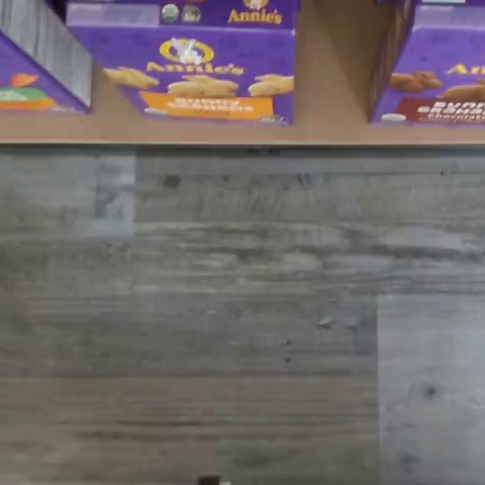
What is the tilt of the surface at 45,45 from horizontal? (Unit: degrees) 90 degrees
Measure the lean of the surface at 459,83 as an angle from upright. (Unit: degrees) 0 degrees
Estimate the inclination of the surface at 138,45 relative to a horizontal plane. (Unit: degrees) 88 degrees
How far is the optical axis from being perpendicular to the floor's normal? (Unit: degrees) 83 degrees
